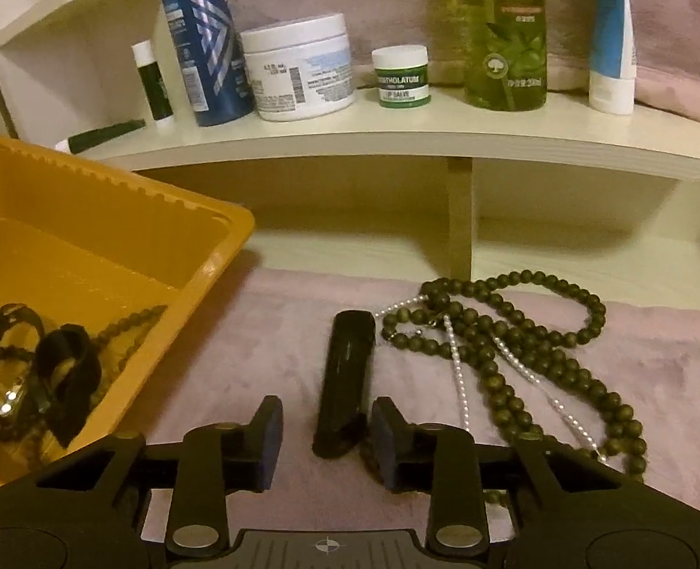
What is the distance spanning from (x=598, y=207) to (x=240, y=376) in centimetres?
26.6

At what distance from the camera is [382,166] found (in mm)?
325

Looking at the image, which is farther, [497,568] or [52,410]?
[52,410]

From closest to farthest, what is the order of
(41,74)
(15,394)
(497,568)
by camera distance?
(497,568), (15,394), (41,74)

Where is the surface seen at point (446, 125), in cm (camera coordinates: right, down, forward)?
(4.8, -7.9, 20.9)

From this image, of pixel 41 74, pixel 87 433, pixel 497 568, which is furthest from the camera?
pixel 41 74

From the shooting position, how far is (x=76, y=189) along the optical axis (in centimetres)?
27.4

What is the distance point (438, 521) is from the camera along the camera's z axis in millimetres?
60

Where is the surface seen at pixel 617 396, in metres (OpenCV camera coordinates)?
(0.118, 0.048, 0.167)

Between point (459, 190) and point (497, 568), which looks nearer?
point (497, 568)

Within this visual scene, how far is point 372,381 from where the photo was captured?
214 millimetres

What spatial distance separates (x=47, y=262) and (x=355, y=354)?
0.244 meters

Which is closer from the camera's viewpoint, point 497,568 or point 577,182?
point 497,568

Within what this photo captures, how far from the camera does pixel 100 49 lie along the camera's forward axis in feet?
1.054

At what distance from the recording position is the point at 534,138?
0.188 metres

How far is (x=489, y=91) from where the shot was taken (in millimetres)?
215

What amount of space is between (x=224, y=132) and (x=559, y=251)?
0.761 feet

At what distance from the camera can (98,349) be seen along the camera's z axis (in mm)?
239

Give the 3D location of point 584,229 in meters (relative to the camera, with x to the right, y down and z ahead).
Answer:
(0.172, -0.041, 0.296)

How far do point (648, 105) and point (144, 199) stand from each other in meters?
0.328

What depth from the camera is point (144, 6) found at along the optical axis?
0.950ft

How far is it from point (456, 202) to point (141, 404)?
0.658ft

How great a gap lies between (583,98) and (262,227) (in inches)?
10.21
